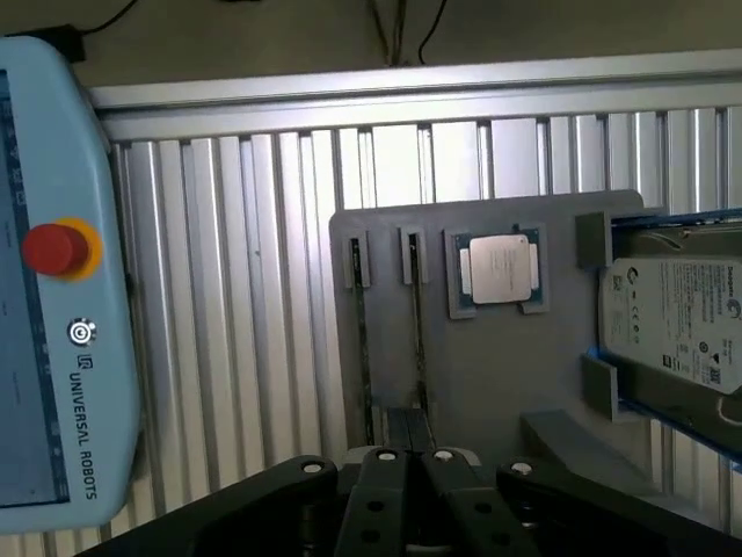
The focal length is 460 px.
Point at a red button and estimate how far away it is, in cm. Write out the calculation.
Location: (55, 250)
Edge pixels: (55, 224), (55, 275)
Size in the image = 275 - 224 = 51 px
True size ≈ 2.8 cm
Distance from the camera = focal length · true size / size in the image = 460 · 2.8 / 51 = 25.3 cm
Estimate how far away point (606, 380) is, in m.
0.27
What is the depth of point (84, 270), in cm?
26.8
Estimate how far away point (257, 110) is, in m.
0.31
